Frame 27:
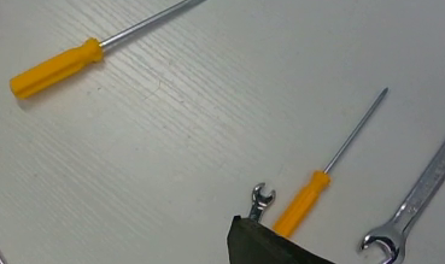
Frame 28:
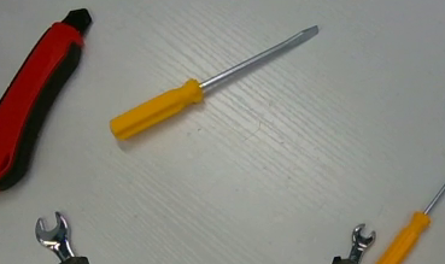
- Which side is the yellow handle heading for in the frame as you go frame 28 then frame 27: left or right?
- left
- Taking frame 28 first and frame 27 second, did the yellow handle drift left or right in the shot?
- left
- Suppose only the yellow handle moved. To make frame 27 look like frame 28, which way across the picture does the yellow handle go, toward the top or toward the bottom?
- toward the bottom
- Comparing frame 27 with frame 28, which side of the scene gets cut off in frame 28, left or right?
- right
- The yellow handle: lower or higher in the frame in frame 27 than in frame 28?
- higher
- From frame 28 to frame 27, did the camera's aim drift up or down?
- down
